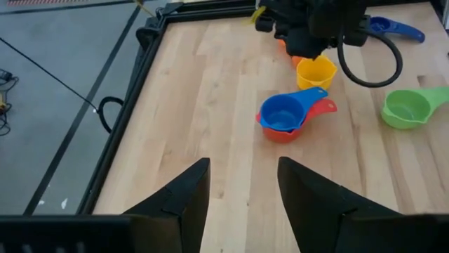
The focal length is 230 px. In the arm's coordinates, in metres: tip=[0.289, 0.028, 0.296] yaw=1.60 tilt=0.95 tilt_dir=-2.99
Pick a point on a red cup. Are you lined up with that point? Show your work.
Red cup: at (308, 115)
Where the gripper would land if lowered vertically: (265, 247)
Offset right in the image ≈ 0.097 m
Offset up in the image ≈ 0.203 m
Image right, in the arm's axes = (cos(yaw), sin(yaw)) = (cos(1.60), sin(1.60)) = (-0.029, 1.000)
Image up, in the arm's axes = (-sin(yaw), cos(yaw)) = (-1.000, -0.029)
Move = offset right × image right + offset up × image up = 0.097 × (-0.029, 1.000) + 0.203 × (-1.000, -0.029) = (-0.206, 0.091) m
Goal = tip + move = (0.289, 0.028) + (-0.206, 0.091) = (0.083, 0.119) m
Length of the move = √((-0.206)² + 0.091²) = 0.225 m
Lined up (within 0.02 m)? 0.225 ≥ 0.02, so no
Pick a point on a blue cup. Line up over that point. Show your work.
Blue cup: at (282, 112)
Where the gripper would land if lowered vertically: (265, 247)
Offset right in the image ≈ 0.056 m
Offset up in the image ≈ 0.233 m
Image right, in the arm's axes = (cos(yaw), sin(yaw)) = (cos(1.60), sin(1.60)) = (-0.029, 1.000)
Image up, in the arm's axes = (-sin(yaw), cos(yaw)) = (-1.000, -0.029)
Move = offset right × image right + offset up × image up = 0.056 × (-0.029, 1.000) + 0.233 × (-1.000, -0.029) = (-0.235, 0.049) m
Goal = tip + move = (0.289, 0.028) + (-0.235, 0.049) = (0.054, 0.077) m
Length of the move = √((-0.235)² + 0.049²) = 0.240 m
Lined up to begin with (within 0.02 m)? 0.240 ≥ 0.02, so no
